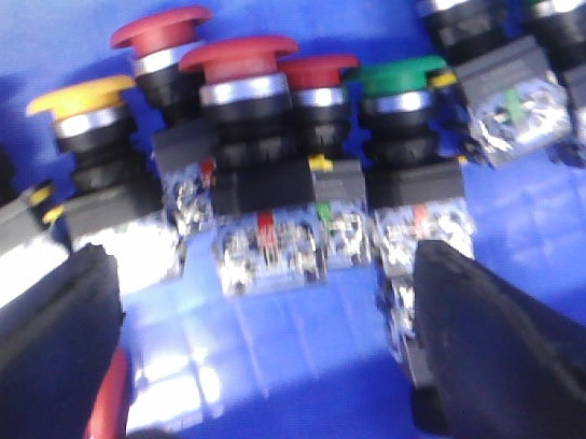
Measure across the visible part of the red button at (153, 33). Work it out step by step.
Real size ≈ 3.6 cm
Endpoints: (111, 46), (211, 16)
Apparent size = sqrt((211 - 111)^2 + (46 - 16)^2) = 104 px
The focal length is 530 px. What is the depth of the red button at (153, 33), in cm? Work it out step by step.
Depth = focal length * real size / apparent size = 530 * 3.6 / 104 = 18.3 cm
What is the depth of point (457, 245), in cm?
19.1
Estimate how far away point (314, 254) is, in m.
0.165
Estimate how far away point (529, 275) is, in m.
0.225
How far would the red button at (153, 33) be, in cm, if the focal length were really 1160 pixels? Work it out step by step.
Depth = focal length * real size / apparent size = 1160 * 3.6 / 104 = 40.2 cm
